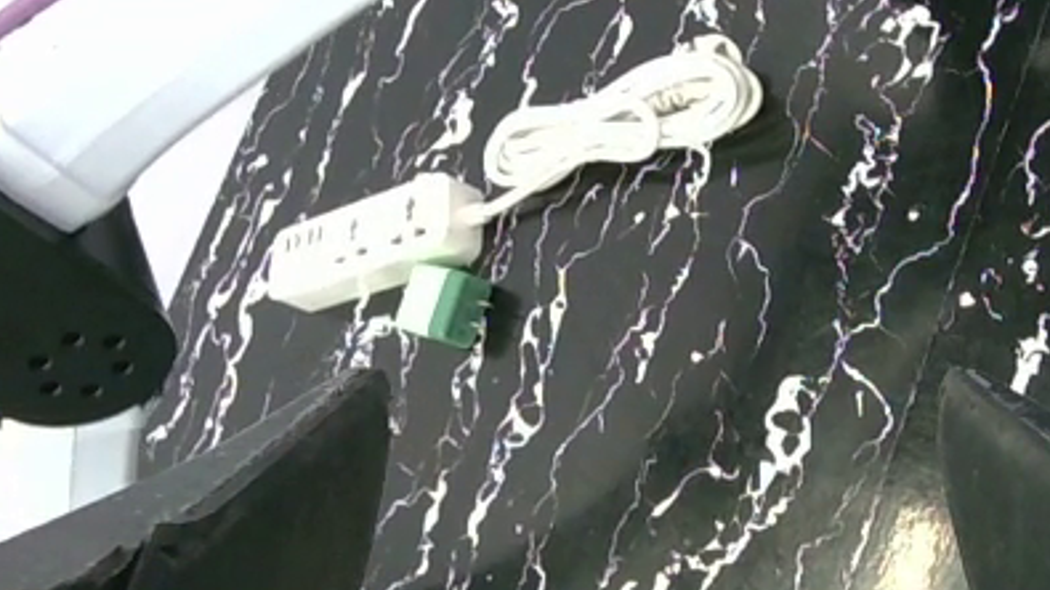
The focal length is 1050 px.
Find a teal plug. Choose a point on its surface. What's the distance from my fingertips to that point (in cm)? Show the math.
Where the fingertips would meet: pixel (659, 394), depth: about 14.9 cm
Teal plug: pixel (445, 301), depth: about 58.9 cm
Ahead = object depth - fingertip depth = 58.9 - 14.9 = 44.0 cm
Right of the fingertips: about -12.6 cm
Down from the fingertips: about 0.5 cm
Distance = sqrt(ahead^2 + right^2 + down^2) = sqrt(44.0^2 + (-12.6)^2 + 0.5^2) = 45.8 cm
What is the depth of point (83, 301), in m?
0.345
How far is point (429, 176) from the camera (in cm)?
67.2
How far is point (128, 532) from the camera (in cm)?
8.8
